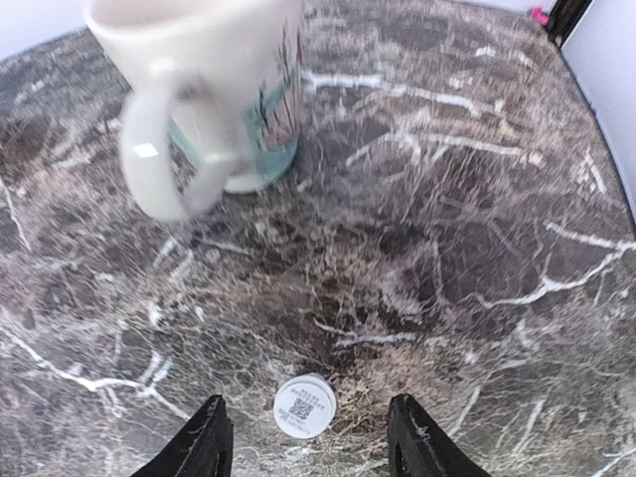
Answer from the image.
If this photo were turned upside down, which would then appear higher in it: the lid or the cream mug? The lid
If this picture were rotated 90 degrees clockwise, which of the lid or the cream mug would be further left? The lid
